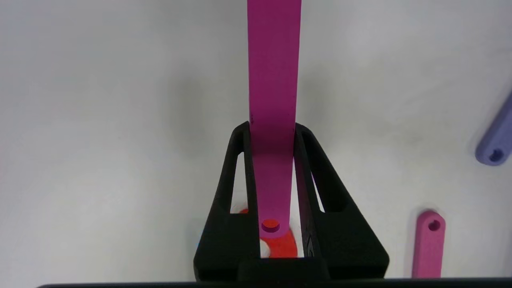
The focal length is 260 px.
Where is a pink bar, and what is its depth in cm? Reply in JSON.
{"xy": [274, 80], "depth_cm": 10.7}
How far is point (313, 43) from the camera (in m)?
0.176
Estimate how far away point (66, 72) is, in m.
0.179
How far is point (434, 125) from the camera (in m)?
0.185
